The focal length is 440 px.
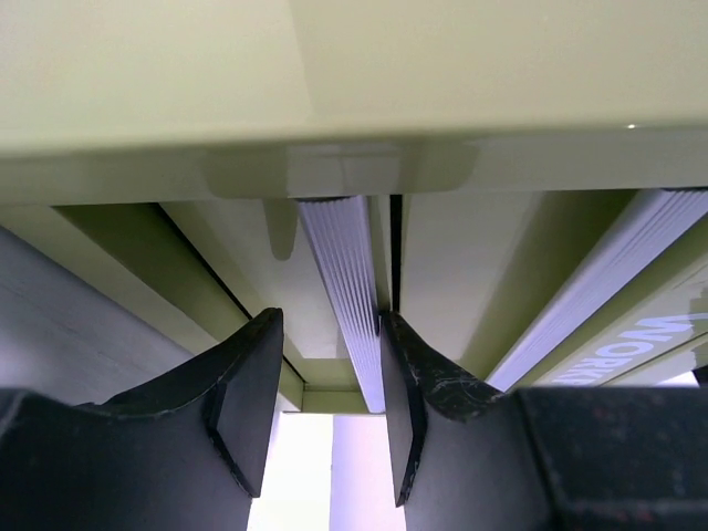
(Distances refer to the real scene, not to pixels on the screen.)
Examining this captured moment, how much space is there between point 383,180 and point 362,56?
0.065 ft

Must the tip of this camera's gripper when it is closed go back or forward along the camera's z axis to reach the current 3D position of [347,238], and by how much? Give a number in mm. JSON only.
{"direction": "back", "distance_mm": 56}

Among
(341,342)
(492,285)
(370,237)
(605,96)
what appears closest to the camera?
(605,96)

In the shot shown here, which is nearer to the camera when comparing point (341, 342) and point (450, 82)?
point (450, 82)

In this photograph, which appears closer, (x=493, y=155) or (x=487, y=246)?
(x=493, y=155)

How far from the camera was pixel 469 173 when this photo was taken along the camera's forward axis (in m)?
0.07

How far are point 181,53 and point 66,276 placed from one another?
2.63 inches

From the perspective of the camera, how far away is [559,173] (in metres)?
0.07

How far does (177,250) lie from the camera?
0.420 ft

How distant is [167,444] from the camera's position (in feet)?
0.18

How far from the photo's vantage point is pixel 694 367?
0.17m

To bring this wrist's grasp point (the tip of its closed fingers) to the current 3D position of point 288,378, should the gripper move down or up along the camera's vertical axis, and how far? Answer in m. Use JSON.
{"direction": "down", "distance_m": 0.049}

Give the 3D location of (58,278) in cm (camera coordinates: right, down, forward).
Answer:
(-7.1, 0.2, 10.6)

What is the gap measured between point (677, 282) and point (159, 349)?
0.506 feet

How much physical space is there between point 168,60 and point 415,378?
0.07 meters

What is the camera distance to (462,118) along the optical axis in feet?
0.20

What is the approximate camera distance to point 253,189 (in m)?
0.07

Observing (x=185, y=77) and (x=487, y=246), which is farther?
(x=487, y=246)

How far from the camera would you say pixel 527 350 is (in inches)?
6.20

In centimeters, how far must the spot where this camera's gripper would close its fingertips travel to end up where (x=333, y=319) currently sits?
3.1

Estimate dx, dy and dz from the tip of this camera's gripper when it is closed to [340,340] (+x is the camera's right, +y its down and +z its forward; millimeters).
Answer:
(3, 17, 56)

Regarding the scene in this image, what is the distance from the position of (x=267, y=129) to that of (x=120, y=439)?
0.04 metres

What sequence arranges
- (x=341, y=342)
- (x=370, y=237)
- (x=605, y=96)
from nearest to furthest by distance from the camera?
(x=605, y=96)
(x=370, y=237)
(x=341, y=342)

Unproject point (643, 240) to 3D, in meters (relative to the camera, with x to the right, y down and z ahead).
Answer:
(0.060, -0.006, 0.086)

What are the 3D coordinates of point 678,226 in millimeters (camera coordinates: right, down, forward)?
(63, -8, 81)

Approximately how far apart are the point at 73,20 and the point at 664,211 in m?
0.11

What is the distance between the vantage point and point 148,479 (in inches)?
2.22
